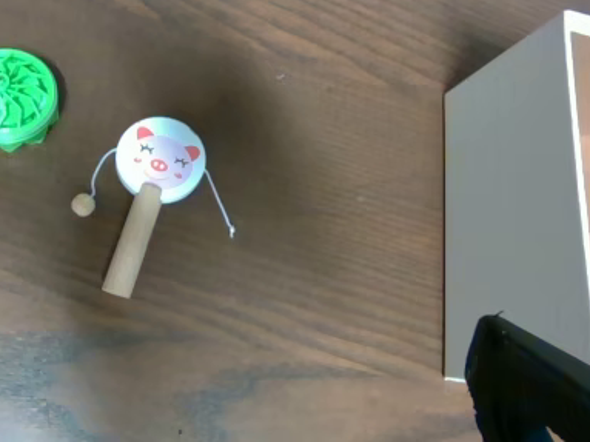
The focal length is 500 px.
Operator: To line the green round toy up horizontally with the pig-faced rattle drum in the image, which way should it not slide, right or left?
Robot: left
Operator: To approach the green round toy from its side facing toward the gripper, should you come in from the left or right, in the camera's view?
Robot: right
